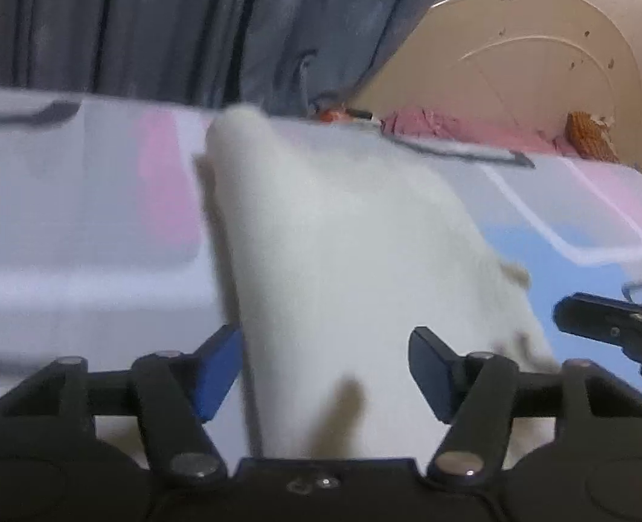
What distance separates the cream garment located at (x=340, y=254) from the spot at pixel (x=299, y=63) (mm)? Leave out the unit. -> 1047
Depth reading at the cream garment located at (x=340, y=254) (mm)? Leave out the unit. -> 250
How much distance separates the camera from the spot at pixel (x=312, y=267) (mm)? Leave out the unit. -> 234
